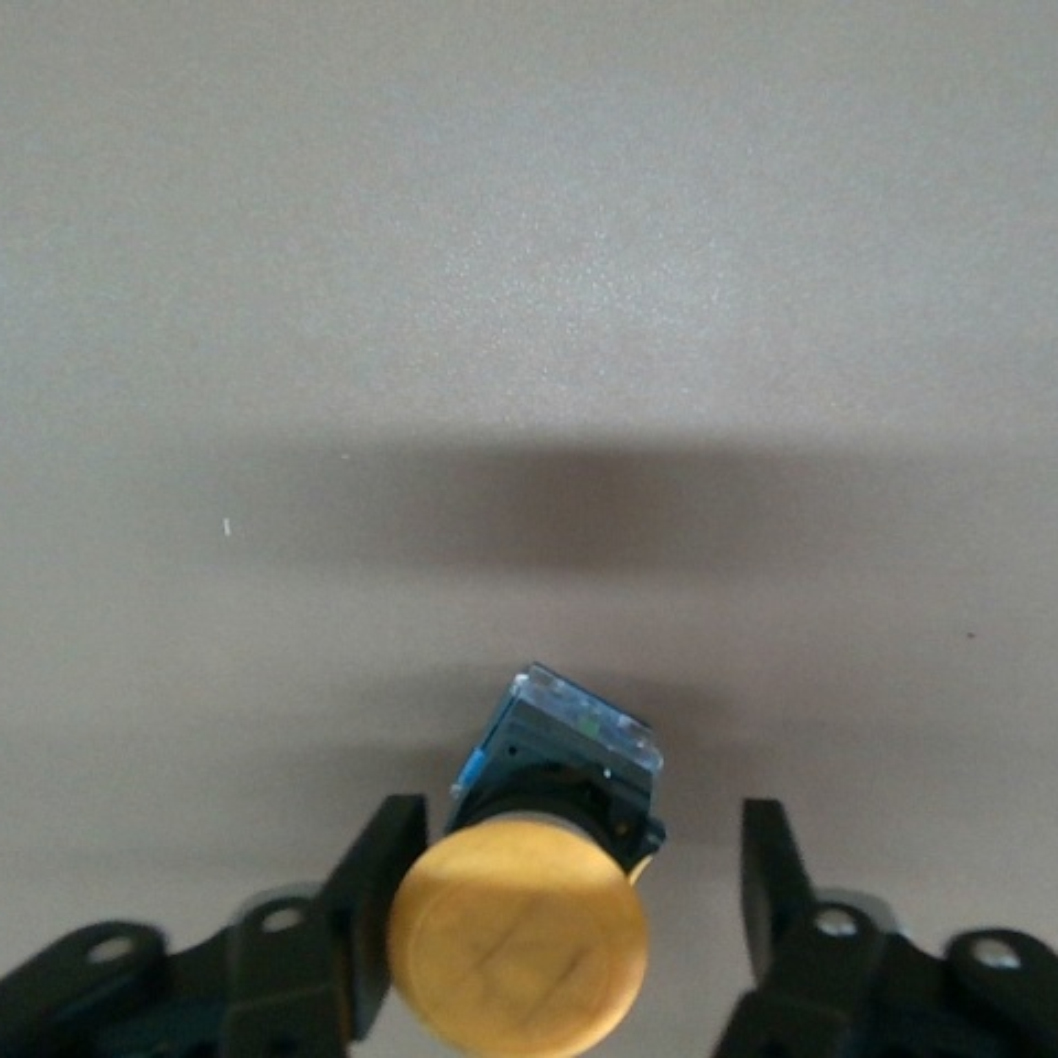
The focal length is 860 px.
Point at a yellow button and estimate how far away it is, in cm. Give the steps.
Location: (516, 935)
Edges: (389, 938), (646, 938)
Size in the image = 646 - 389 = 257 px
Real size: about 3.8 cm
Depth = focal length * real size / size in the image = 860 * 3.8 / 257 = 12.7 cm
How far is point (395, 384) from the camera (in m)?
0.19
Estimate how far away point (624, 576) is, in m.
0.19
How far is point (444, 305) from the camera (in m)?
0.18
